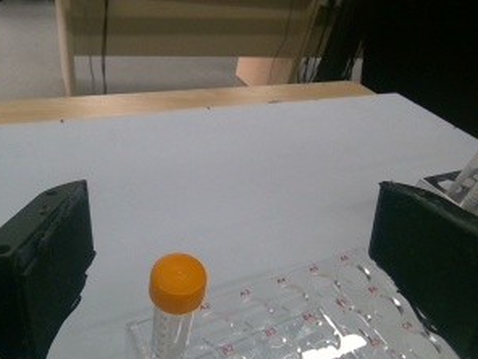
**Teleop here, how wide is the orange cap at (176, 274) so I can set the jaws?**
roughly 0.019 metres

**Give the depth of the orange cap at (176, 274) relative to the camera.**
roughly 0.127 metres

